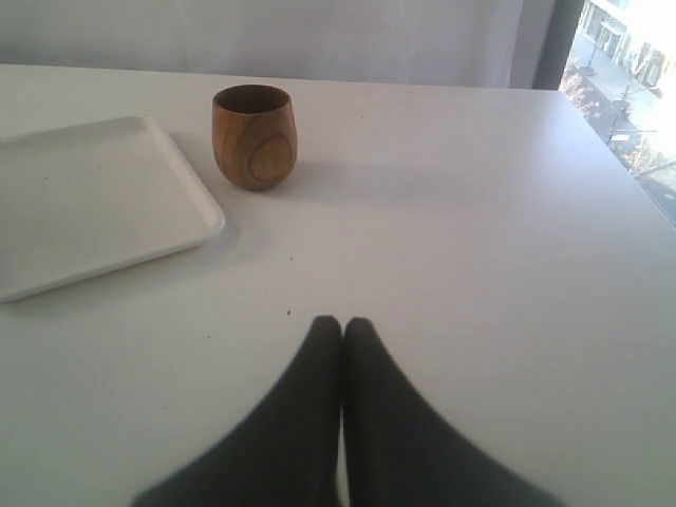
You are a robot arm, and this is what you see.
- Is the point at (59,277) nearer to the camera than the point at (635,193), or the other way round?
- The point at (59,277)
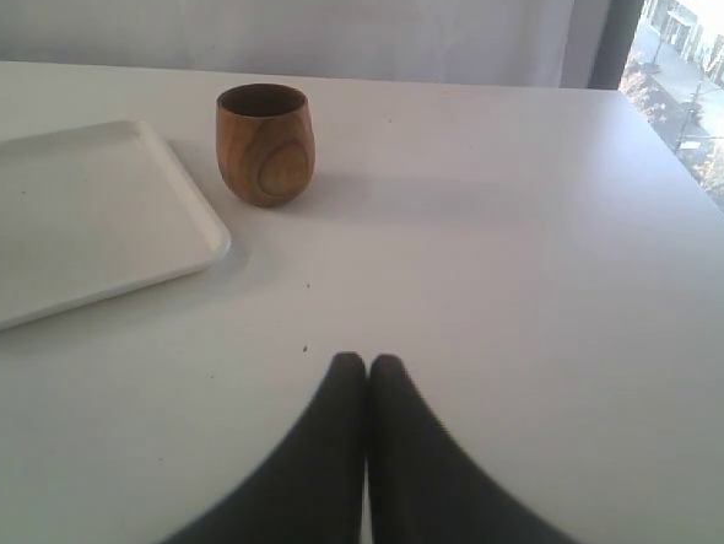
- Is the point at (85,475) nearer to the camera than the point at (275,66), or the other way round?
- The point at (85,475)
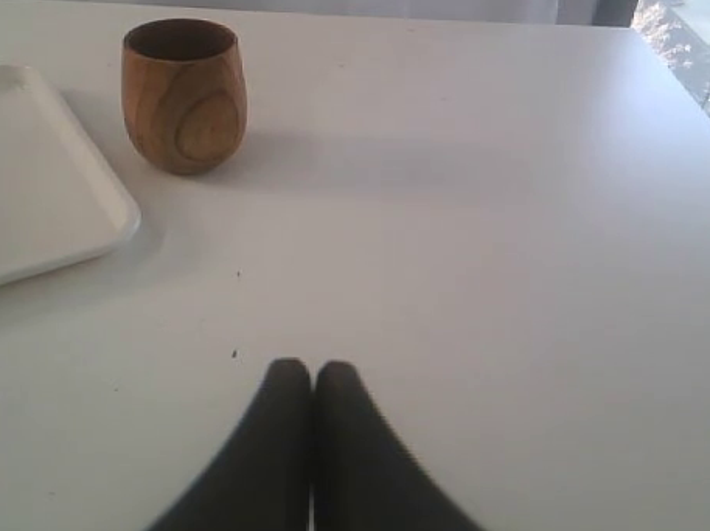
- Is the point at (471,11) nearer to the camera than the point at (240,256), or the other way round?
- The point at (240,256)
